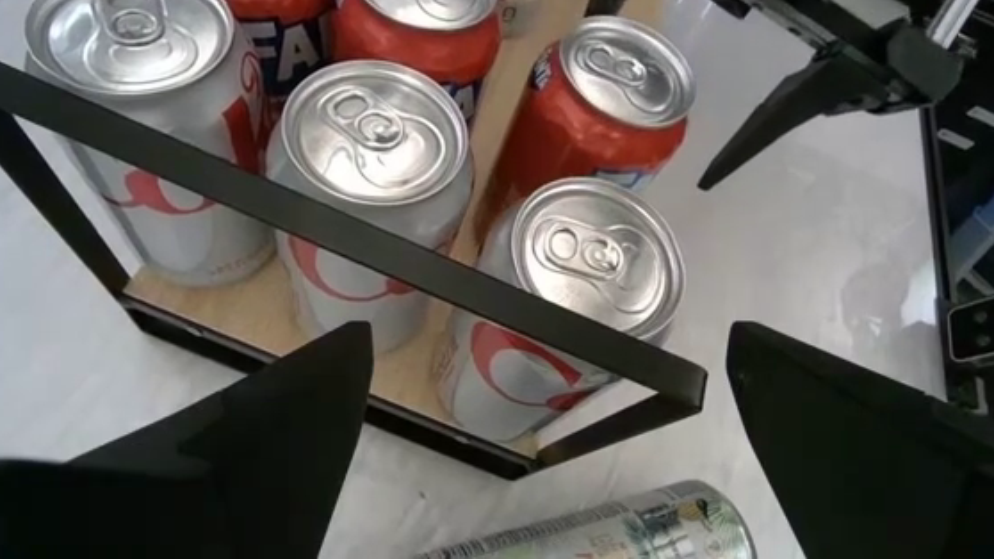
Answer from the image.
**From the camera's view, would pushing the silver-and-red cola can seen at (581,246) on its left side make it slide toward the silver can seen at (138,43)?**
no

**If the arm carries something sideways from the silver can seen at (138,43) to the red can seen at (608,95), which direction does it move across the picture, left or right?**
right

